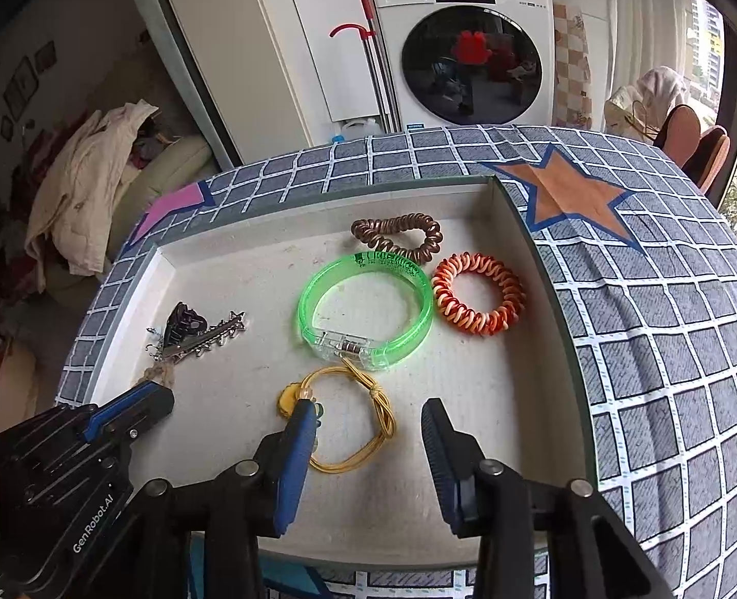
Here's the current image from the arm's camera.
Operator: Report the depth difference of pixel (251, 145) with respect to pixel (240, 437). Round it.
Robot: 77 cm
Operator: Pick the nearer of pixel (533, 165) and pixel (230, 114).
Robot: Pixel (533, 165)
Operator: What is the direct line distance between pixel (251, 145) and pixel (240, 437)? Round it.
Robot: 103 cm
